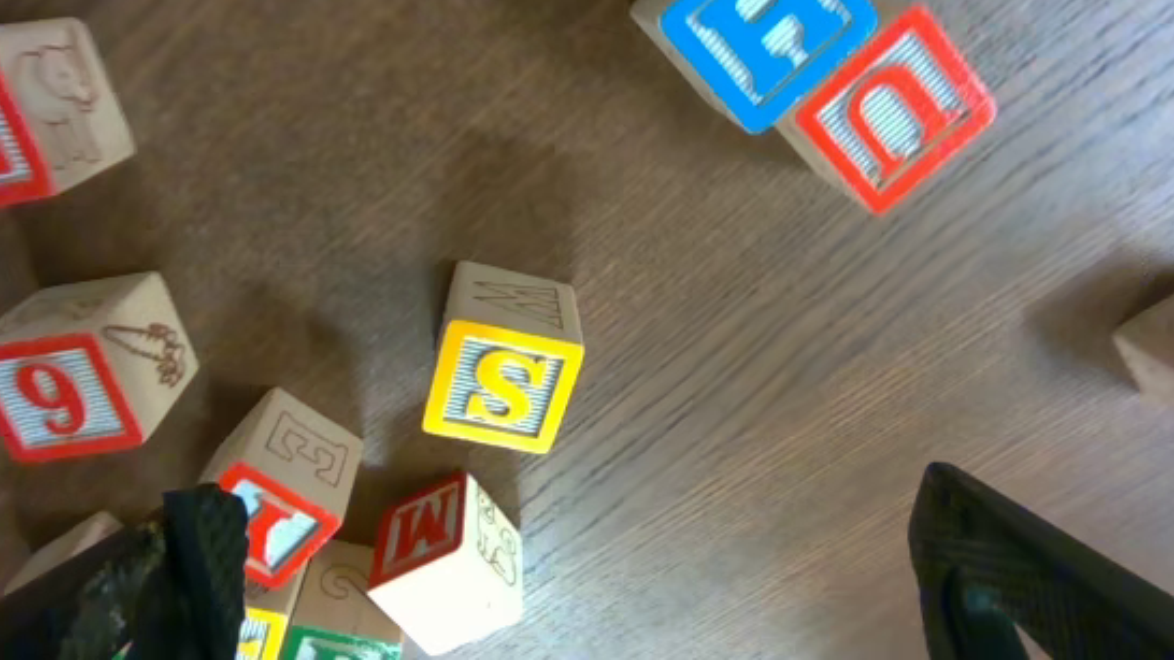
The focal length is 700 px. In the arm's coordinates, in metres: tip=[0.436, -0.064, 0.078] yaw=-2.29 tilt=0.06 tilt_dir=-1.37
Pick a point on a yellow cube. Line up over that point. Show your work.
Yellow cube: pixel (508, 362)
Going straight down, the gripper lands at: (541, 306)
Error right in the image ≈ -0.007 m
Error up in the image ≈ -0.010 m
Image right, in the arm's axes = (cos(yaw), sin(yaw)) = (cos(-2.29), sin(-2.29)) = (-0.659, -0.752)
Image up, in the arm's axes = (-sin(yaw), cos(yaw)) = (0.752, -0.659)
Move = error right × image right + error up × image up = -0.007 × (-0.659, -0.752) + (-0.010) × (0.752, -0.659) = (-0.003, 0.012) m
New position = tip + move = (0.436, -0.064) + (-0.003, 0.012) = (0.433, -0.052) m
Length of the move = √((-0.003)² + 0.012²) = 0.012 m
Lined up to begin with (within 0.02 m)? 0.012 < 0.02, so yes
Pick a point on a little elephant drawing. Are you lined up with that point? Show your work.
Little elephant drawing: pixel (54, 87)
Going straight down, the gripper lands at: (541, 306)
Error right in the image ≈ -0.097 m
Error up in the image ≈ 0.047 m
Image right, in the arm's axes = (cos(yaw), sin(yaw)) = (cos(-2.29), sin(-2.29)) = (-0.659, -0.752)
Image up, in the arm's axes = (-sin(yaw), cos(yaw)) = (0.752, -0.659)
Move = error right × image right + error up × image up = -0.097 × (-0.659, -0.752) + 0.047 × (0.752, -0.659) = (0.099, 0.042) m
New position = tip + move = (0.436, -0.064) + (0.099, 0.042) = (0.535, -0.022) m
Length of the move = √(0.099² + 0.042²) = 0.108 m
Lined up (within 0.02 m)? 0.108 ≥ 0.02, so no
